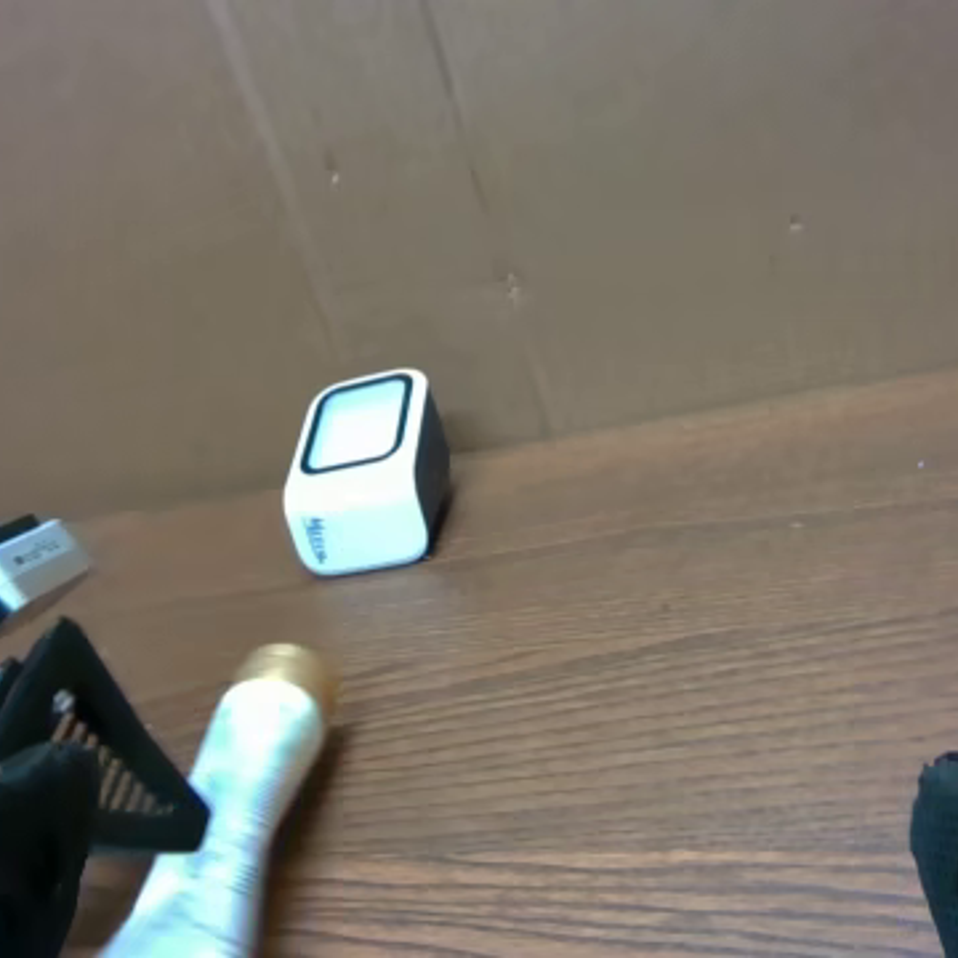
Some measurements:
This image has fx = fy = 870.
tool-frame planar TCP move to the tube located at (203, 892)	left 10.4 cm, down 18.0 cm
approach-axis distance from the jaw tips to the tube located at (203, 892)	13.5 cm
